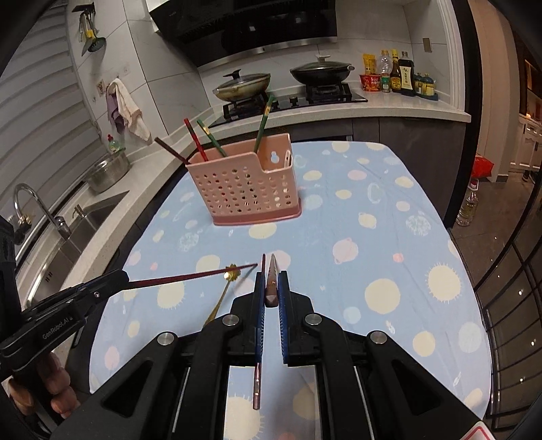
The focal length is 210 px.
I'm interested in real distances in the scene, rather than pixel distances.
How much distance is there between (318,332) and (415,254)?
0.295 meters

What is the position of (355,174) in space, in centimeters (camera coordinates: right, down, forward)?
(19.8, -12.6, 46.0)

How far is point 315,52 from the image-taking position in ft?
3.080

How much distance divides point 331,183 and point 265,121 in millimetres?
209

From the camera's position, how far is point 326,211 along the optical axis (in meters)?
0.391

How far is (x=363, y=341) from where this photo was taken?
0.066 m

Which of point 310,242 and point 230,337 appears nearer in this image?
point 230,337

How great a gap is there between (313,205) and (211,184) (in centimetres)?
20.0

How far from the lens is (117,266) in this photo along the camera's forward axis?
427 mm

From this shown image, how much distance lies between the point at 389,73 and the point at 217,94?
1010 mm

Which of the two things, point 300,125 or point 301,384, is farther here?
point 300,125

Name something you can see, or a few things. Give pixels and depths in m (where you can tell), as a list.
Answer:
- sink [52, 266]
- brown chopstick [271, 283]
- holder [242, 184]: 0.356 m
- gold flower-headed spoon [225, 288]: 0.318 m

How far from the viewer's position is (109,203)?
0.622 meters

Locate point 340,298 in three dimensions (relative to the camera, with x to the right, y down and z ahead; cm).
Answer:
(9.3, 9.6, 26.3)

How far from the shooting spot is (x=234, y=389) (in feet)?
0.652

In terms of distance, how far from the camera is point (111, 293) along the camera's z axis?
0.447 ft

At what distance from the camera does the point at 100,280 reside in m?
0.131

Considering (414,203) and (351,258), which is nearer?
(351,258)
